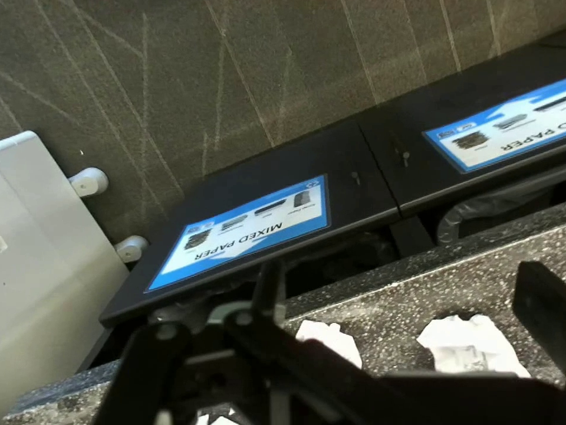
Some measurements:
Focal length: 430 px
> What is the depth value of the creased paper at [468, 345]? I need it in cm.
Maybe 37 centimetres.
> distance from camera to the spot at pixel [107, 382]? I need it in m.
The depth is 0.45 metres.
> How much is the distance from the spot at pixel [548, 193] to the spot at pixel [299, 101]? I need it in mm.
roughly 743 millimetres
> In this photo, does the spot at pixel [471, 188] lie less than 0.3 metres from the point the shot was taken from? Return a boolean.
false
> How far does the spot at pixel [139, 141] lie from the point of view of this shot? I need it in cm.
Estimated at 123 centimetres.
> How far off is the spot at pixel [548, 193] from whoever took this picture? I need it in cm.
Around 52 centimetres.
